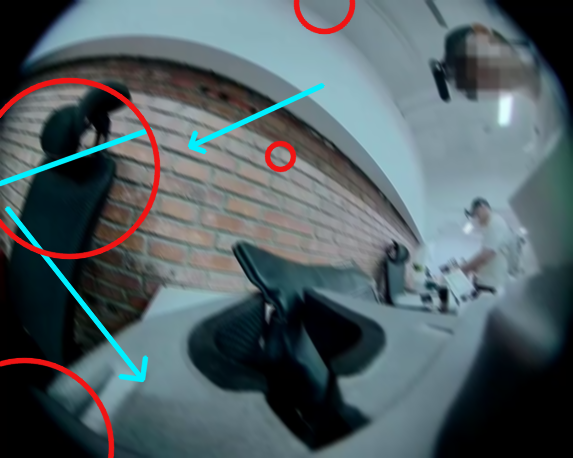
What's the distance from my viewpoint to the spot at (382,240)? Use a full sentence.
The range from the camera to the spot at (382,240) is 912 mm.
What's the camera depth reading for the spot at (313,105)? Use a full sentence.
The camera sees the spot at (313,105) at a depth of 362 mm.
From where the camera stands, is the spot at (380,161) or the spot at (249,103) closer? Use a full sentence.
Of the spot at (380,161) and the spot at (249,103), the one in front from the camera's view is the spot at (249,103).
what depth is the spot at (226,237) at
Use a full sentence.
Seen from the camera, the spot at (226,237) lies at a depth of 377 mm.
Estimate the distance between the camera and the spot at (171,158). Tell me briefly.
The depth of the spot at (171,158) is 283 mm.
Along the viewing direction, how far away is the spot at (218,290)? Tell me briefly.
The spot at (218,290) is at a depth of 366 mm.
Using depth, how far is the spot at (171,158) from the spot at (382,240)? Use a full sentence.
Measured in 3D, the distance from the spot at (171,158) to the spot at (382,240) is 1267 mm.
